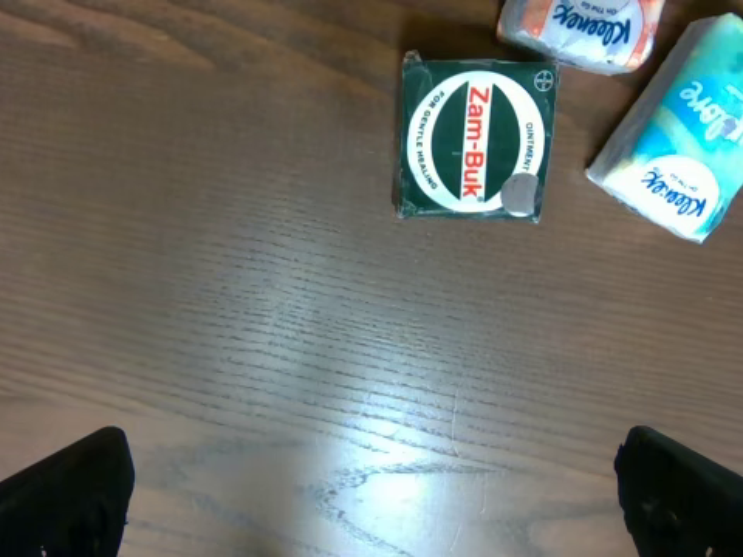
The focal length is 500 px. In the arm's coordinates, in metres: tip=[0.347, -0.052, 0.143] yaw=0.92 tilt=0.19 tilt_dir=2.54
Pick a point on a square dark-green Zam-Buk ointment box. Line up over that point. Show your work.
Square dark-green Zam-Buk ointment box: pixel (477, 126)
Going straight down, the gripper lands at: (370, 267)
Offset right in the picture ≈ 0.042 m
Offset up in the picture ≈ 0.066 m
Picture right, in the arm's axes = (cos(yaw), sin(yaw)) = (cos(0.92), sin(0.92)) = (0.606, 0.796)
Picture up, in the arm's axes = (-sin(yaw), cos(yaw)) = (-0.796, 0.606)
Move = offset right × picture right + offset up × picture up = 0.042 × (0.606, 0.796) + 0.066 × (-0.796, 0.606) = (-0.027, 0.073) m
Target = tip + move = (0.347, -0.052) + (-0.027, 0.073) = (0.320, 0.021) m
Length of the move = √((-0.027)² + 0.073²) = 0.078 m
Already lined up (within 0.02 m)? 0.078 ≥ 0.02, so no
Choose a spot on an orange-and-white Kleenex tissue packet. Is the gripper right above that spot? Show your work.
Orange-and-white Kleenex tissue packet: pixel (593, 33)
Going straight down, the gripper lands at: (370, 267)
Offset right in the picture ≈ 0.082 m
Offset up in the picture ≈ 0.100 m
Picture right, in the arm's axes = (cos(yaw), sin(yaw)) = (cos(0.92), sin(0.92)) = (0.606, 0.796)
Picture up, in the arm's axes = (-sin(yaw), cos(yaw)) = (-0.796, 0.606)
Move = offset right × picture right + offset up × picture up = 0.082 × (0.606, 0.796) + 0.100 × (-0.796, 0.606) = (-0.030, 0.126) m
Target = tip + move = (0.347, -0.052) + (-0.030, 0.126) = (0.317, 0.074) m
Length of the move = √((-0.030)² + 0.126²) = 0.130 m
Lined up (within 0.02 m)? 0.130 ≥ 0.02, so no
